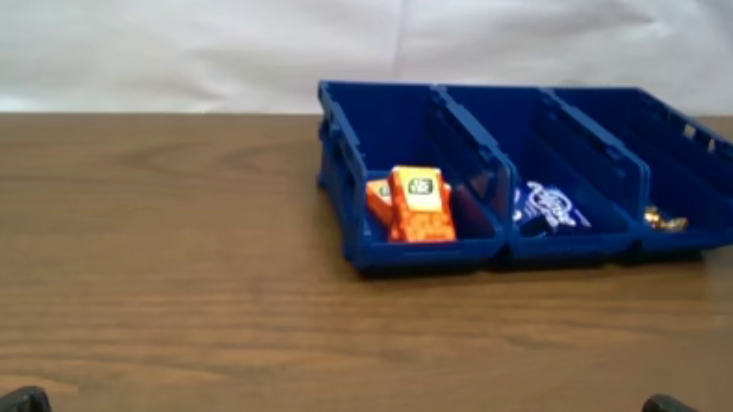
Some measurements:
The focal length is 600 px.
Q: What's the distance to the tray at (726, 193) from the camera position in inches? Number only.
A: 18.2
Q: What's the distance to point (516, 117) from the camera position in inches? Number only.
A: 21.1
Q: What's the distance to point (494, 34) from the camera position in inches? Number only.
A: 24.9
